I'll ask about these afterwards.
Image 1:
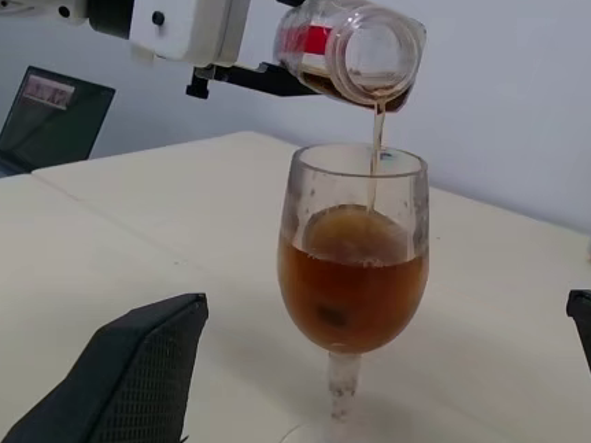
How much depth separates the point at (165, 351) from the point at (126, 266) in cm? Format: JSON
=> {"value_cm": 39.3}
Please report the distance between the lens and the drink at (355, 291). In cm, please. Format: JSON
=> {"value_cm": 21.9}
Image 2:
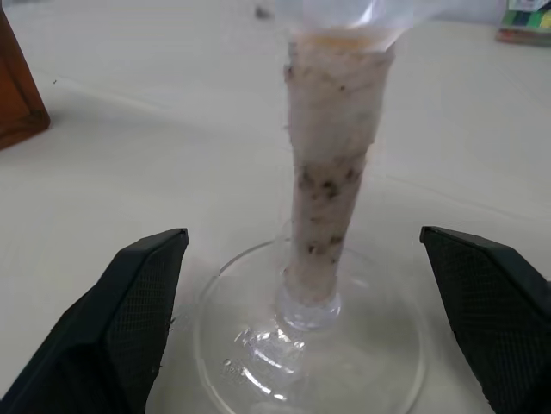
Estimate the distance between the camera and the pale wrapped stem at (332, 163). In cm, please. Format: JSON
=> {"value_cm": 6.4}
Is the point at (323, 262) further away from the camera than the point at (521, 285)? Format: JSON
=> {"value": true}
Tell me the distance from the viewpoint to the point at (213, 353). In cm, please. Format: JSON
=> {"value_cm": 9.5}
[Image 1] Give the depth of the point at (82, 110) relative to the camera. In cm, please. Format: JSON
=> {"value_cm": 88.5}
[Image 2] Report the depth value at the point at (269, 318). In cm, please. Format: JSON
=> {"value_cm": 10.3}
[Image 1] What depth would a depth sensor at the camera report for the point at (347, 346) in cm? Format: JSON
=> {"value_cm": 23.9}
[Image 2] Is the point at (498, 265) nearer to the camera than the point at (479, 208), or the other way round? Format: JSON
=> {"value": "point at (498, 265)"}
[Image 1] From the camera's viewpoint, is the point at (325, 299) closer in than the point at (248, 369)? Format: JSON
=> {"value": true}
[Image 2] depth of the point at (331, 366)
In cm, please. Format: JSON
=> {"value_cm": 9.2}
